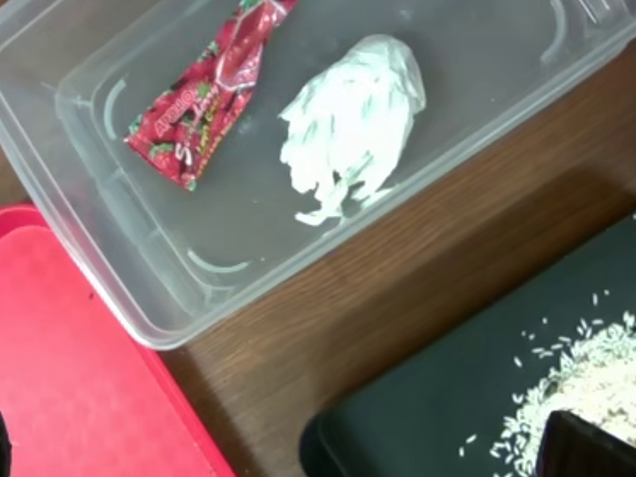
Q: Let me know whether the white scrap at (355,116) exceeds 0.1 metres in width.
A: No.
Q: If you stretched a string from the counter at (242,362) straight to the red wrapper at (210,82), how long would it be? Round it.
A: The distance is about 0.18 metres.
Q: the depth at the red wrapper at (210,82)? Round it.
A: 0.34 metres.
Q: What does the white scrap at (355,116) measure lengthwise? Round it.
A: 0.10 metres.
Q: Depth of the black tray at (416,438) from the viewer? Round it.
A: About 0.34 metres from the camera.
